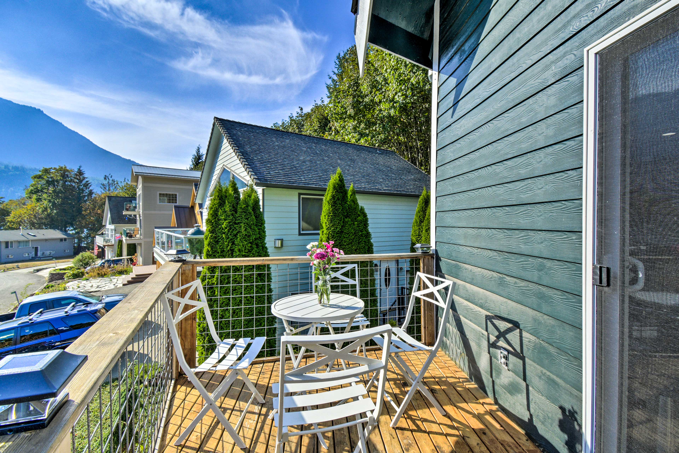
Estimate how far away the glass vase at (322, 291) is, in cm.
260.7
